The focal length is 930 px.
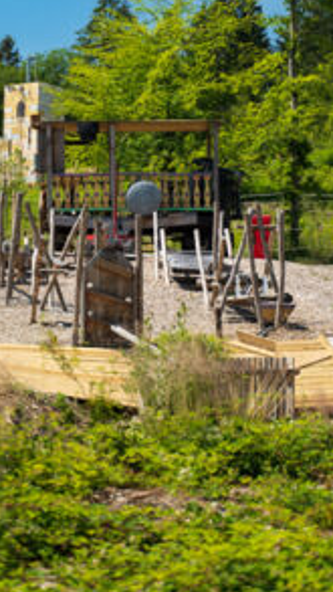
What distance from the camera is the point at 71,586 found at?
4.34 metres

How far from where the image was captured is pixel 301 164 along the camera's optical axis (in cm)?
2338

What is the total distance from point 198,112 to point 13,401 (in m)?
19.1

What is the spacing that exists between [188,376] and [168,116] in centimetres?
1796

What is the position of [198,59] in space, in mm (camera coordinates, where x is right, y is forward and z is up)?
(918, 25467, 6599)

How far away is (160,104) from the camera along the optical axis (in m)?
24.9

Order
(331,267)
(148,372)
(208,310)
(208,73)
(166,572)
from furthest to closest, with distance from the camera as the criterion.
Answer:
(208,73) → (331,267) → (208,310) → (148,372) → (166,572)

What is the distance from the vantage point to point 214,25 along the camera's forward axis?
84.9 ft

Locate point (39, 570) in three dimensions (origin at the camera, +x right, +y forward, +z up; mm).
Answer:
(-606, 4554, -1291)

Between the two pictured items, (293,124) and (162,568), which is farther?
(293,124)

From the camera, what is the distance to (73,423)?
7.75 metres

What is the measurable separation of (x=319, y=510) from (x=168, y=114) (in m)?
20.5

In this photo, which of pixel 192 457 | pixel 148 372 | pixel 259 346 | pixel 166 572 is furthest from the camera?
pixel 259 346

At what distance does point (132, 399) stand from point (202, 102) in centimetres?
1842

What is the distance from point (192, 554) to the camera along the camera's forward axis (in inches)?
184

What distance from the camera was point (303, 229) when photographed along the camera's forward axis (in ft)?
77.9

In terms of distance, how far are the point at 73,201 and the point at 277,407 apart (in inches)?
489

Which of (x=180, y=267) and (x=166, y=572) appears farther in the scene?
(x=180, y=267)

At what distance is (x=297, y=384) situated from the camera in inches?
355

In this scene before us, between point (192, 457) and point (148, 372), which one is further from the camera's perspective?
point (148, 372)

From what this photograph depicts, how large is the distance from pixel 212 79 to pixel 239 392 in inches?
764

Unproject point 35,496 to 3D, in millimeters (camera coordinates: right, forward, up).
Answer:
(-748, 5402, -1125)

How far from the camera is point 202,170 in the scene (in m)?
21.5
